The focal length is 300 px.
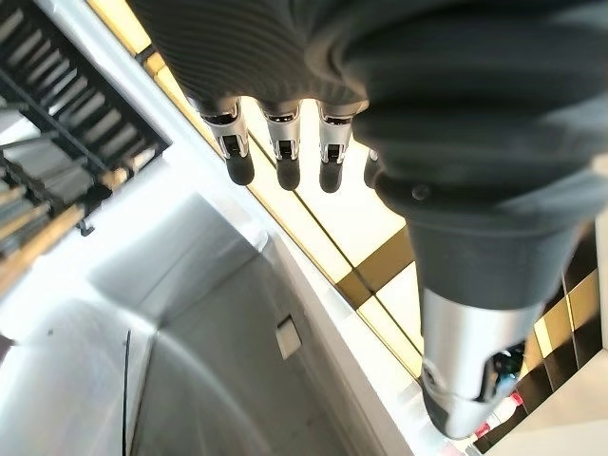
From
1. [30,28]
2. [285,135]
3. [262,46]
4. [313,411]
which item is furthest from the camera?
[30,28]

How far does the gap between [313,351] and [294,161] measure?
159mm

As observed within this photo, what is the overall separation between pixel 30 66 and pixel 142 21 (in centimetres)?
36.0

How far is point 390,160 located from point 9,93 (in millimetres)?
412

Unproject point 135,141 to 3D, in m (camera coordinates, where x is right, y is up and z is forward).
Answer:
(-0.205, 0.122, 0.349)

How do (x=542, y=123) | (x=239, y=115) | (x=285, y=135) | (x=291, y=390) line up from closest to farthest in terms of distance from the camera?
(x=542, y=123), (x=239, y=115), (x=285, y=135), (x=291, y=390)

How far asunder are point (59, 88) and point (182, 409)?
36.2 cm

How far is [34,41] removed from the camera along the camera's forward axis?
29.5 cm

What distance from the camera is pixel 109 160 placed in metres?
0.342

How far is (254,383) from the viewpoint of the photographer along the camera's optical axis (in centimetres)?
28.4

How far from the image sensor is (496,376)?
0.075m

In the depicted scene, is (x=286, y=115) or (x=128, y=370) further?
(x=128, y=370)

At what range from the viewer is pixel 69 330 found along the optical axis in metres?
0.344

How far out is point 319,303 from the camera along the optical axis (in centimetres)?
28.4

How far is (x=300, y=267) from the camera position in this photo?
0.349m

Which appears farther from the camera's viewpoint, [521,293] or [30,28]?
[30,28]

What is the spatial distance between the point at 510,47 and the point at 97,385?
426 millimetres

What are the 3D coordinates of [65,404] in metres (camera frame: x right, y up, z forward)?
(-0.236, -0.153, 0.285)

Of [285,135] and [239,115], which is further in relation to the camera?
[285,135]

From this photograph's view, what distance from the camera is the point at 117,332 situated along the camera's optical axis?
0.399 metres

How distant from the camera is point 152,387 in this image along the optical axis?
362mm

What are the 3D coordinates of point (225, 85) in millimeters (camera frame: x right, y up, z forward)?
(-24, 45, 85)

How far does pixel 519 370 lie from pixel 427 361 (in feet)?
0.071
